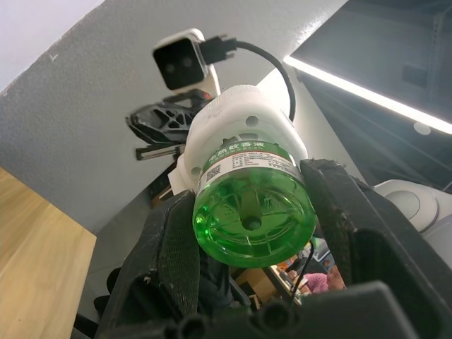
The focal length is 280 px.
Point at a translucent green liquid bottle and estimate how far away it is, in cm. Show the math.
Location: (255, 215)
Opposite edges: (226, 146), (270, 264)
Size in the image = √((270 − 226)² + (264 − 146)²) = 126 px
Actual size ≈ 4.8 cm
Depth = focal length × actual size / size in the image = 280 × 4.8 / 126 = 10.7 cm
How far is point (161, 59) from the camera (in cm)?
22.7
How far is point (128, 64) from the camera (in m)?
0.646
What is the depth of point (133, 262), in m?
0.069
